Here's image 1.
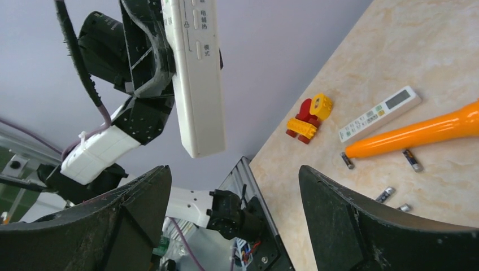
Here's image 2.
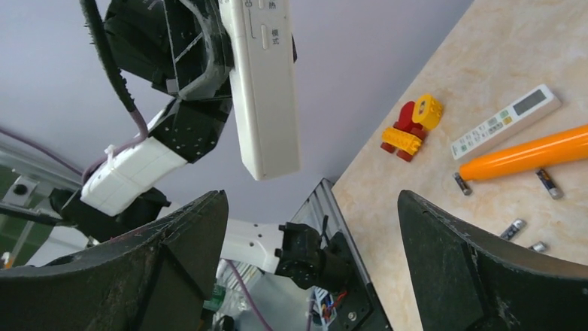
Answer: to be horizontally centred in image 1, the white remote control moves left.
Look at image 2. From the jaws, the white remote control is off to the right as seen in the photo.
